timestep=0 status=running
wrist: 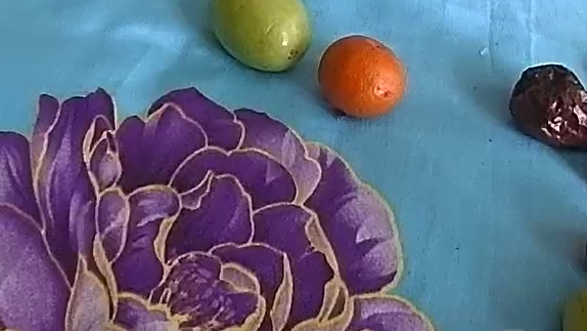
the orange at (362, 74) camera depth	9.2 inches.
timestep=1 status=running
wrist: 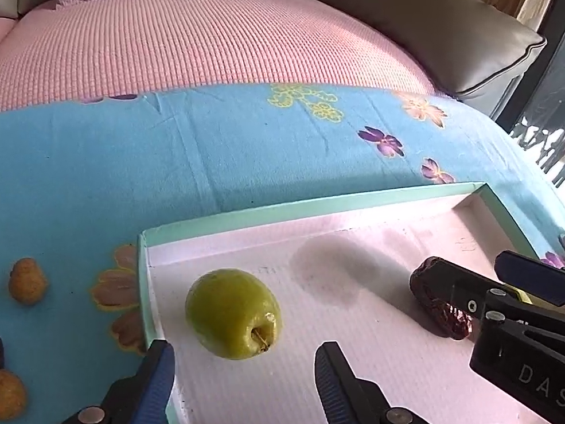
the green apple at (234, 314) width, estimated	1.4 inches.
